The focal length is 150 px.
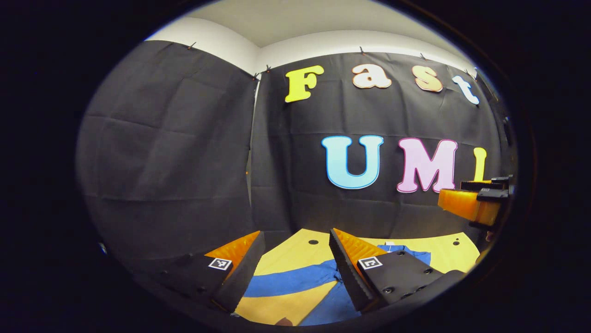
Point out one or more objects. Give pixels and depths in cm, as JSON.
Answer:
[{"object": "tabletop", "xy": [295, 248], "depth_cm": 66.0}]

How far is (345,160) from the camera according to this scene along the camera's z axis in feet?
2.463

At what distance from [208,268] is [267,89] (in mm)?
1259

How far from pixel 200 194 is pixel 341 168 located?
775mm

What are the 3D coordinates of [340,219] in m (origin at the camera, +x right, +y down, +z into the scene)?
(0.268, 0.331, 0.789)

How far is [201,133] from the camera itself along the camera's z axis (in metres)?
0.673

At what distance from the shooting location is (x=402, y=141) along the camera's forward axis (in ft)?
1.941

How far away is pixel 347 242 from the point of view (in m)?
0.107

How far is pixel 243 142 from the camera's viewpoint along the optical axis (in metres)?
0.958

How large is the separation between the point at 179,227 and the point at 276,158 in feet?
2.512

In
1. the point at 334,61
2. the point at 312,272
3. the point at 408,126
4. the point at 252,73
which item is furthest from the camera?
the point at 252,73

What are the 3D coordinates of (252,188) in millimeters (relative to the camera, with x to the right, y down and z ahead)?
(-295, 150, 990)

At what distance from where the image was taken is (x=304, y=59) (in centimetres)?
87.6

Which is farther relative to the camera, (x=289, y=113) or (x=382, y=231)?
(x=289, y=113)

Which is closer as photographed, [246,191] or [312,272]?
[312,272]

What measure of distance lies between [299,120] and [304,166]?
13.15 inches

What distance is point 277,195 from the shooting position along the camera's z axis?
0.965 meters

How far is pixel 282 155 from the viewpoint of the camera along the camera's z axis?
953mm
